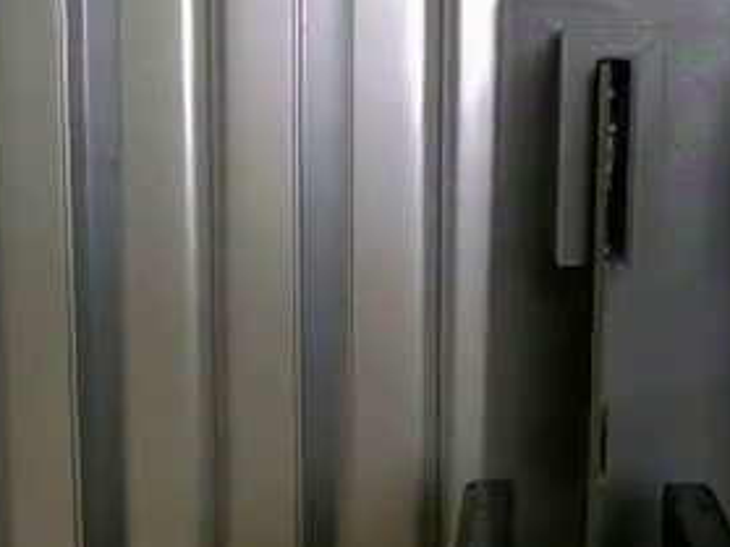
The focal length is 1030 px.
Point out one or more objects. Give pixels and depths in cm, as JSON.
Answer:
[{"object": "grey holder", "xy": [718, 338], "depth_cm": 16.9}, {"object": "ram", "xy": [605, 142], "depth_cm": 14.3}]

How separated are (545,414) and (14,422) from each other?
0.310ft

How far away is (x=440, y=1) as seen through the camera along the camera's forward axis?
175 mm

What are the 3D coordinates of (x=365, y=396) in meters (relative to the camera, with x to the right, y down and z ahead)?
(0.000, 0.022, 0.185)

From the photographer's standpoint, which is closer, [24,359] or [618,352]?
[618,352]

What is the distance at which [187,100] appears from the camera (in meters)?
0.182

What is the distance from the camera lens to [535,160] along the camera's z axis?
172 mm

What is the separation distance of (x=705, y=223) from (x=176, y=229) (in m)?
0.091

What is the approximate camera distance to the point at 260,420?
0.618 feet

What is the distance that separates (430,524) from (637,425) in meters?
0.041

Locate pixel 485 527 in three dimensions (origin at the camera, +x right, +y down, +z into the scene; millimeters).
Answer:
(16, 33, 134)

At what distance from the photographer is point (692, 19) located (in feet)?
0.533

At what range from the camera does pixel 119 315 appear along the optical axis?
191mm

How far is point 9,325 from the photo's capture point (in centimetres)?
19.2

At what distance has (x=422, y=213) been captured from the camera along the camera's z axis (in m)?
0.180

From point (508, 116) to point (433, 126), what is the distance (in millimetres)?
14
